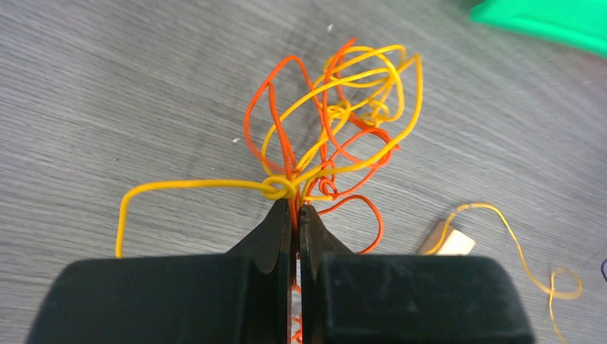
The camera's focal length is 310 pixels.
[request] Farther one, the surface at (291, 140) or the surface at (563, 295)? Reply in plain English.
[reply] It would be the surface at (563, 295).
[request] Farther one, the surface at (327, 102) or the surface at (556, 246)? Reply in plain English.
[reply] It would be the surface at (556, 246).
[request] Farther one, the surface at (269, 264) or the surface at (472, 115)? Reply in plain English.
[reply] It would be the surface at (472, 115).
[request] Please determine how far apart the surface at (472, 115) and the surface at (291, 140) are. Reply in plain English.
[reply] I get 4.7 inches.
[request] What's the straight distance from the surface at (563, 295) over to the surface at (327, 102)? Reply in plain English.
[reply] Around 11.9 inches.
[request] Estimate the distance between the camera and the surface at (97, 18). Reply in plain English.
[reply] I'd estimate 4.9 inches.
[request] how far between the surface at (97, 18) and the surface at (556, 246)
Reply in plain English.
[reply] It's about 13.9 inches.
